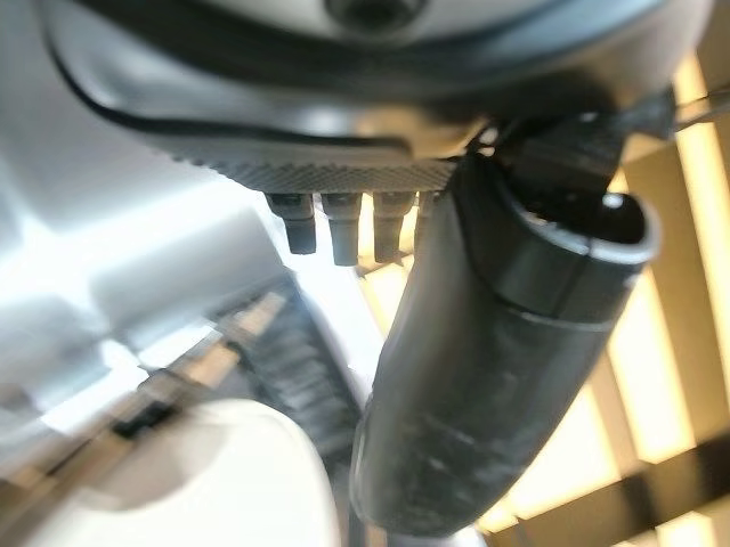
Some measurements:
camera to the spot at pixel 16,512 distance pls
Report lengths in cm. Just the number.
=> 11.5
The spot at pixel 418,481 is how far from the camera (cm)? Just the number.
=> 7.1
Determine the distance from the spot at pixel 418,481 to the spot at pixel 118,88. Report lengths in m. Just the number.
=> 0.084
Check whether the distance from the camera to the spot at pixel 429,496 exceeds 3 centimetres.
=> yes
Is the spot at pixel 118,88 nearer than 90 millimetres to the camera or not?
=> yes
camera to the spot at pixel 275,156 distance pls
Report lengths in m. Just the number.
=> 0.061
